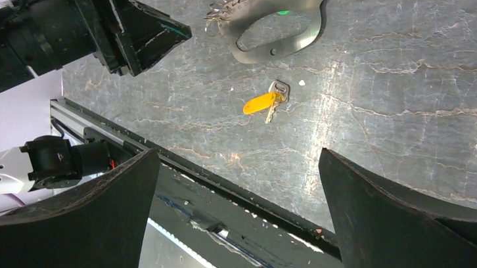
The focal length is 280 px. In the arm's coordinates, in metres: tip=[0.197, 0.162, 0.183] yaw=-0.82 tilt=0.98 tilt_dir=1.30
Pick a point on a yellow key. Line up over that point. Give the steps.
Yellow key: at (263, 102)
Where the gripper would land: (346, 126)
Gap right in the picture ≈ -0.091 m
Gap up in the picture ≈ 0.024 m
Picture right, in the arm's axes = (cos(yaw), sin(yaw)) = (cos(-0.82), sin(-0.82)) = (0.682, -0.731)
Picture up, in the arm's axes = (-sin(yaw), cos(yaw)) = (0.731, 0.682)
Move = gap right × picture right + gap up × picture up = -0.091 × (0.682, -0.731) + 0.024 × (0.731, 0.682) = (-0.045, 0.083) m
New position = tip + move = (0.197, 0.162) + (-0.045, 0.083) = (0.152, 0.245) m
Distance to move = √((-0.045)² + 0.083²) = 0.094 m
Already lined up (within 0.02 m)? 0.094 ≥ 0.02, so no
